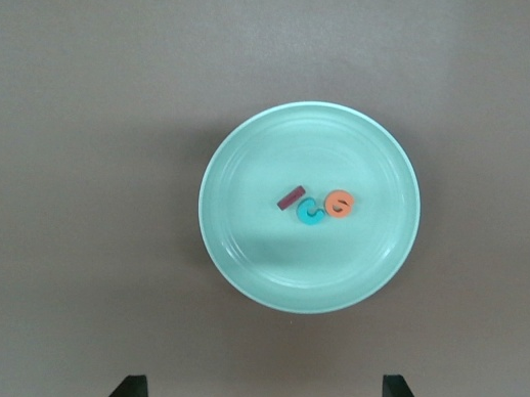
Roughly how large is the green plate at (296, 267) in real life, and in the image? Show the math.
Physical span: about 19.5 cm
Edge pixels: (199, 207), (418, 207)
Span in pixels = 418 - 199 = 219 px
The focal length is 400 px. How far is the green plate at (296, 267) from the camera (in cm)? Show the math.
Depth = focal length * physical span / span in pixels = 400 * 19.5 / 219 = 35.6 cm
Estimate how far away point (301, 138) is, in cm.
34.6
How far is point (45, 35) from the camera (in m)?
0.32
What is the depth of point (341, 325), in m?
0.42
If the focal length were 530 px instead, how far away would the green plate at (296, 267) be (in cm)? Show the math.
Depth = focal length * physical span / span in pixels = 530 * 19.5 / 219 = 47.2 cm
